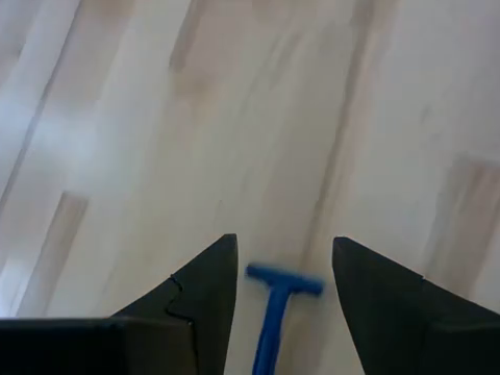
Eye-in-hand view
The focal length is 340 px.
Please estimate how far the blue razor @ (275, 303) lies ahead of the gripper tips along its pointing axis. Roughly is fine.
roughly 44 millimeters
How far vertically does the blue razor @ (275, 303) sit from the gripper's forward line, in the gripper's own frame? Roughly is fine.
down by 56 millimeters
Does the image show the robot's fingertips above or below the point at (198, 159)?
below
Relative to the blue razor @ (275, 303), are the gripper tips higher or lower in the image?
higher
